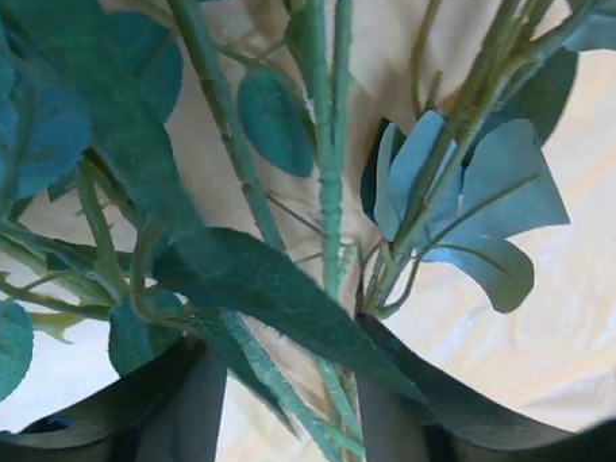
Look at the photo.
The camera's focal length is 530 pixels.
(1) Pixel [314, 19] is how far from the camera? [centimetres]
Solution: 12.1 cm
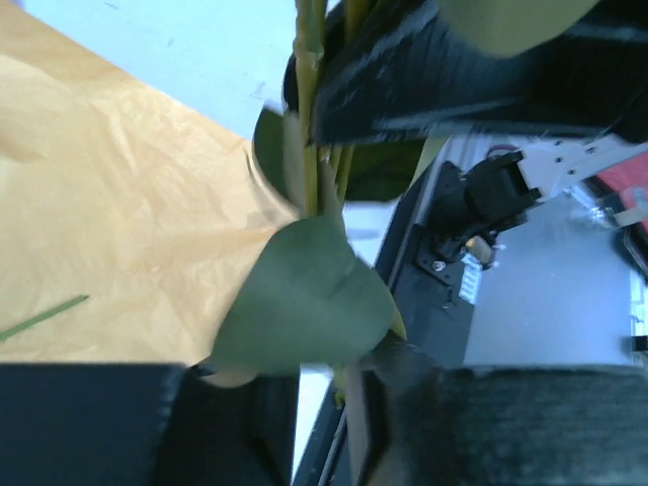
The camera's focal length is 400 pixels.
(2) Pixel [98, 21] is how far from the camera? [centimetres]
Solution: 43.2 cm
